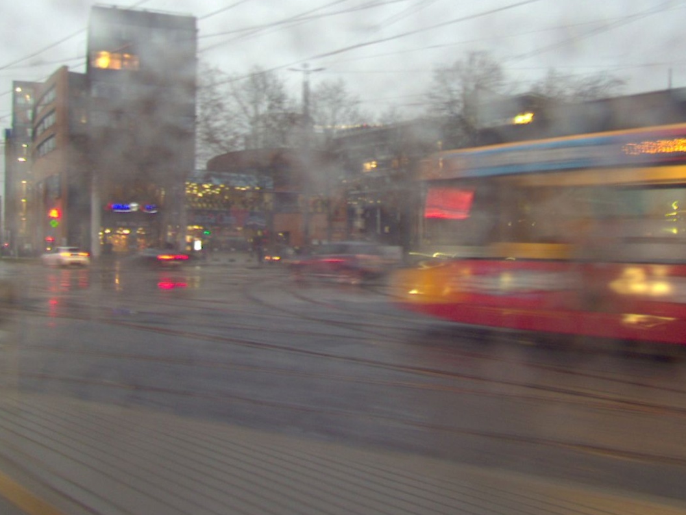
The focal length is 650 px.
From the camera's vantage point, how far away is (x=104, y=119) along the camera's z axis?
53822mm

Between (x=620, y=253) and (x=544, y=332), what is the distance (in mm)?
1578

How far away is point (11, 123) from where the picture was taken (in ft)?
77.5

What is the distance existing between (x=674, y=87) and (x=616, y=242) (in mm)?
2073

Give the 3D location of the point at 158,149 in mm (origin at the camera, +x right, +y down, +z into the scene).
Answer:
(-15865, -8956, 53616)

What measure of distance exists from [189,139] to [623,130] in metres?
50.8

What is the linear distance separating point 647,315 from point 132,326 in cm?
798

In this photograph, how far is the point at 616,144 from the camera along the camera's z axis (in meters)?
8.92

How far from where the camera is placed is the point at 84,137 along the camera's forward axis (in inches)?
2237

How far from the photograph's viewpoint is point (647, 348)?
29.7 feet

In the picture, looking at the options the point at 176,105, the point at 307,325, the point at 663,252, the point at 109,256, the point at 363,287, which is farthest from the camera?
the point at 109,256

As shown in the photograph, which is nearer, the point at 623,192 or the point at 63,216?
the point at 623,192

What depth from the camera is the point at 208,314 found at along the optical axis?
13.7 m

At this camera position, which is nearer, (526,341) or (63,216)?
(526,341)

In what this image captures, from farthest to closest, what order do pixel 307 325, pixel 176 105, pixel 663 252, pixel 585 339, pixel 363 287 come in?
pixel 176 105 → pixel 363 287 → pixel 307 325 → pixel 585 339 → pixel 663 252

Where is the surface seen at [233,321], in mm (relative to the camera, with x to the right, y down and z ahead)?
(-2112, 1184, 12276)

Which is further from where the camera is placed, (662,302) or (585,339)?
(585,339)

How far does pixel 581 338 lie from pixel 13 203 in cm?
6986

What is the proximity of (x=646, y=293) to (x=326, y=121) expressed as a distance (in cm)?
6568

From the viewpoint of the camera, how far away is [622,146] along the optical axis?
8.91m

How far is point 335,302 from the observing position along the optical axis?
16.8 m

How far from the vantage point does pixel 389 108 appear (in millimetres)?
79885

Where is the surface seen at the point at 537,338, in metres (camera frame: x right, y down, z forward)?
(2.83, 1.15, 9.98)
